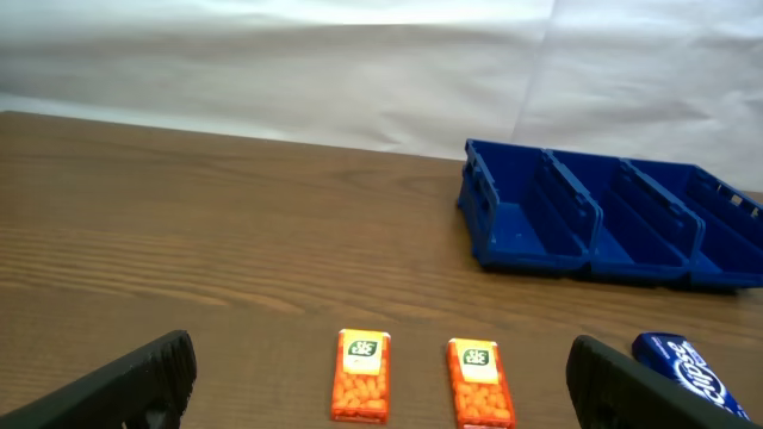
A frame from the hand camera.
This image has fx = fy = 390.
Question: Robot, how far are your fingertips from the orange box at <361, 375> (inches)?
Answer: About 7.1 inches

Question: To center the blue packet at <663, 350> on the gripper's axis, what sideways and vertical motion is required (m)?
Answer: 0.211 meters to the right and 0.147 meters down

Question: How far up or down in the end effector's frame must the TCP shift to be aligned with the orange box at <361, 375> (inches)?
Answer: 5.5 inches down

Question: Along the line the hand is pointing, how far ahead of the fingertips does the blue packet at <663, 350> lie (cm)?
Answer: About 15.7 centimeters

